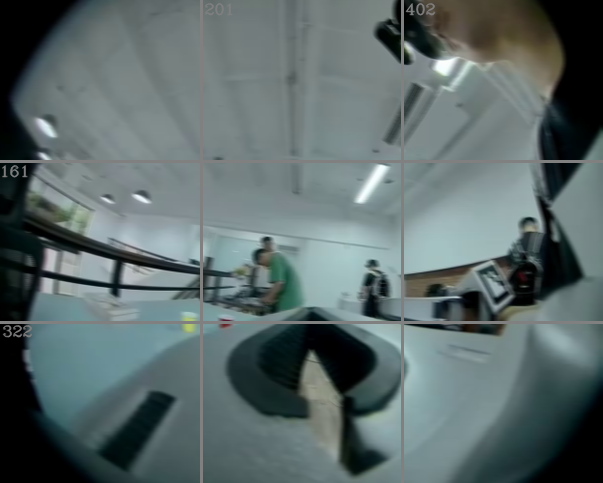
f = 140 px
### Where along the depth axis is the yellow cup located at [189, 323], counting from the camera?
0.54 m

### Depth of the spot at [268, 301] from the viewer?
1.53 m

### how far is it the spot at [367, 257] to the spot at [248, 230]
3.33 m

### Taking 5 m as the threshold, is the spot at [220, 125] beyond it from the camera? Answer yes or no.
no

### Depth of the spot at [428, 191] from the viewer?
2.63 m

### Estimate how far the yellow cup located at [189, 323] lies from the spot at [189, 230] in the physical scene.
4.66 m

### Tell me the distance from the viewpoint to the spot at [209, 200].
3.98 m

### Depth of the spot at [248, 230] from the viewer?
3.83 m

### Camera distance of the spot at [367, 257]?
3.75 m

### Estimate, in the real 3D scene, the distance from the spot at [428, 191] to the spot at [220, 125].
4.82 m

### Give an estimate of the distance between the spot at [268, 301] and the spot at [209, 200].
3.96 m

